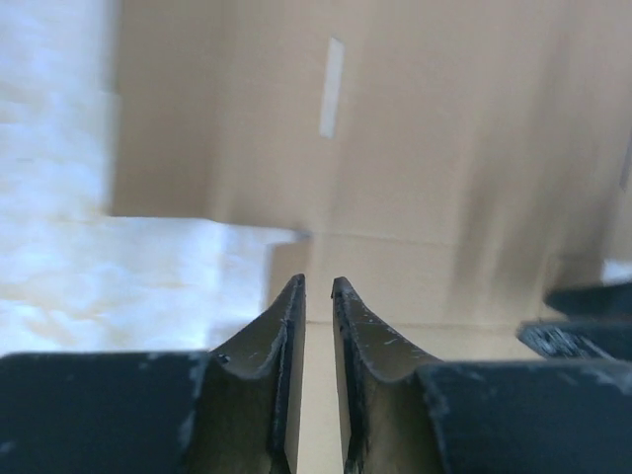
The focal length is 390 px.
| depth of point 470,299 | 0.292 m. |
| nearer of point 414,122 and point 588,131 | Point 414,122. |
| the sheet at 444,178 camera range | 0.270 m. |
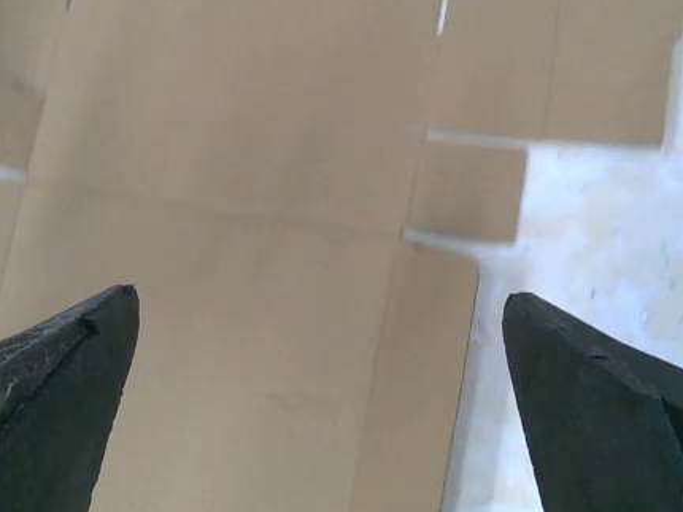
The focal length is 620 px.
| depth of point 682,140 | 0.324 m. |
| nearer of point 453,503 and point 70,8 | Point 453,503. |
| point 578,45 camera range | 0.343 m. |
